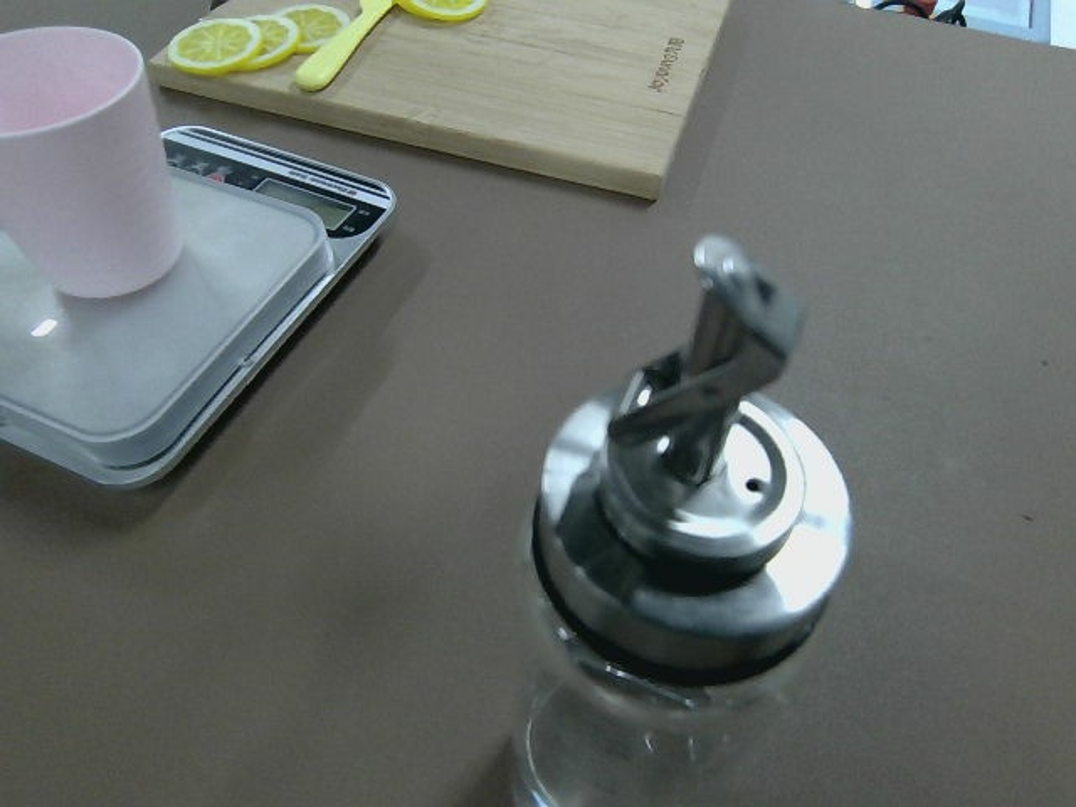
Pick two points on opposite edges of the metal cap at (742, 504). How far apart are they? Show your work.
True size ≈ 4.9 cm
Edge pixels: (599, 397), (838, 576)
Apparent size = √((838 - 599)² + (576 - 397)²) = 299 px
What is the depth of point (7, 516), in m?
0.301
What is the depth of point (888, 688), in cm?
27.3
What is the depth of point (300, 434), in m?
0.331
